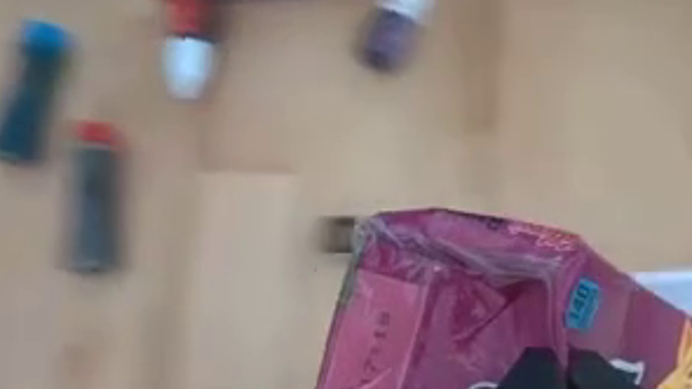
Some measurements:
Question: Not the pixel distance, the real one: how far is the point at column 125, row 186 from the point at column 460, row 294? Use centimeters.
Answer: 27.8 centimeters.

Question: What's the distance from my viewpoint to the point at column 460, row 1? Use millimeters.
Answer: 373 millimeters.

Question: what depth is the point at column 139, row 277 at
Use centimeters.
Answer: 35.5 centimeters.

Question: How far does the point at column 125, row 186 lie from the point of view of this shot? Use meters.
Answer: 0.369 meters.

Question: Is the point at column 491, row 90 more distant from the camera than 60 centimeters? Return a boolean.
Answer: False

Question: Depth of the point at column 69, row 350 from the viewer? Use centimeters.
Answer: 34.9 centimeters.

